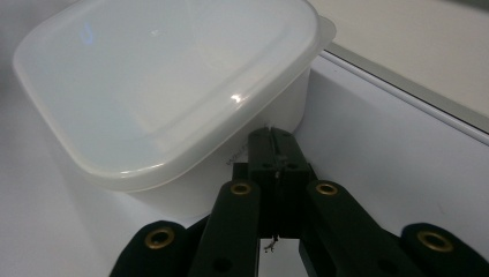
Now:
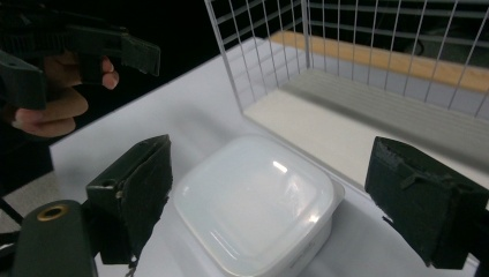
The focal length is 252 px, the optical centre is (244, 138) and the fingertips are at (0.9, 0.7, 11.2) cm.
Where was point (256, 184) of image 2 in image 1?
[168, 22]
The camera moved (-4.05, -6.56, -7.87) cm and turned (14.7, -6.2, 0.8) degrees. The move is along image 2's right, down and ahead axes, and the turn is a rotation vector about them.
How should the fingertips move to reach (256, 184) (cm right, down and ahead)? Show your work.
In image 1: (168, 22)
Lens distortion: small
Without the rotation = (168, 22) rotated by (-14.7, 6.2, -0.8) degrees = (201, 96)
Parallax in y = 96 - 184 = -88 px
Pixels from centre = 96 - 138 = -42 px
Depth = (focal length * move down - pixels from centre * move ahead) / parallax = (252 * (-6.56) - (-42) * (-7.87)) / (-88) = (-1653.12 - 330.54) / (-88) = -1983.66 / (-88) = 22.5 cm
Right of the camera = (x - centre x) * depth / focal length = (256 - 244) * 22.5 / 252 = 1.1 cm
Down from the camera = (y - centre y) * depth / focal length = (184 - 138) * 22.5 / 252 = 4.1 cm
Offset = (right, down, depth) - fingertips = (1.1, 4.1, 22.5) - (0.9, 0.7, 11.2) = (0.2, 3.4, 11.3) cm
Between the fingers? no
